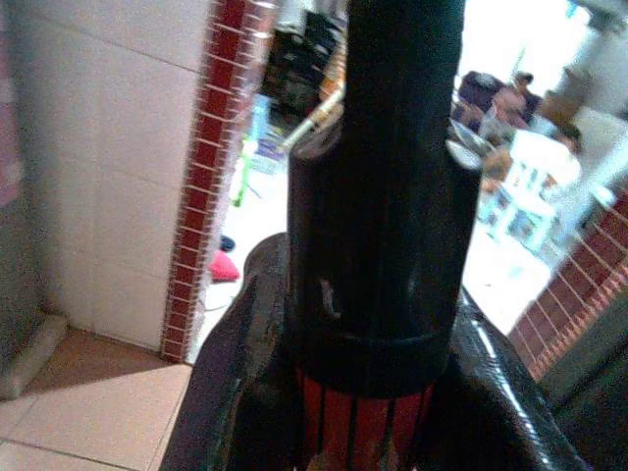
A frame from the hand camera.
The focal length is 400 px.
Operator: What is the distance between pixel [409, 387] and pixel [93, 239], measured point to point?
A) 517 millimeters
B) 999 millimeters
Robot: B
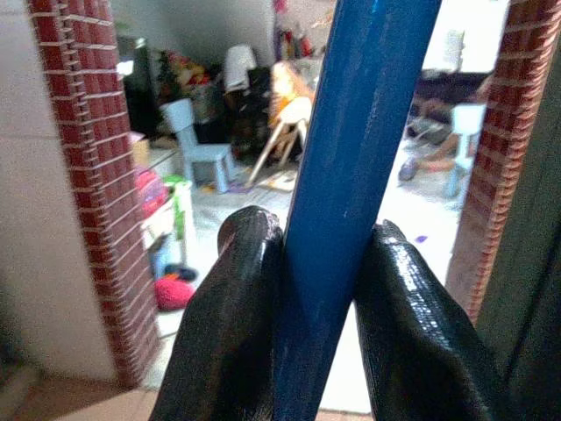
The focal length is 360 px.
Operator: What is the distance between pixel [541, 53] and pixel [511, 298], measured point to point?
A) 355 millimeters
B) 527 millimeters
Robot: B
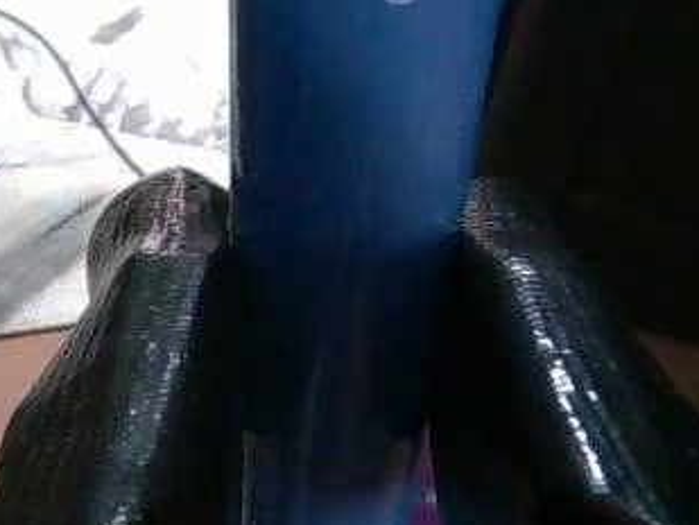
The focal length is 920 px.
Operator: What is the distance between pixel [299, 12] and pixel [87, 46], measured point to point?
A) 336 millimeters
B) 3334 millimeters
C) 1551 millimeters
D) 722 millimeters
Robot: C
